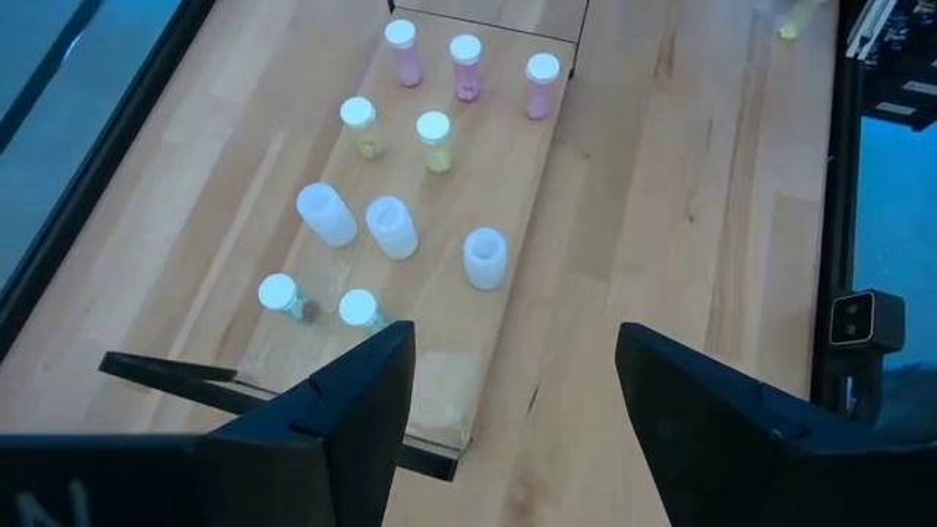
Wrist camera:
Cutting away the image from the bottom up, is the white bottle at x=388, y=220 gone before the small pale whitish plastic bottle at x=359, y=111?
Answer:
Yes.
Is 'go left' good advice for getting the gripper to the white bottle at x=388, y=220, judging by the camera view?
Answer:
Yes.
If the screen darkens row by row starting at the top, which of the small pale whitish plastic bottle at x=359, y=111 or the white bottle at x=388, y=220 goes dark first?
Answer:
The small pale whitish plastic bottle.
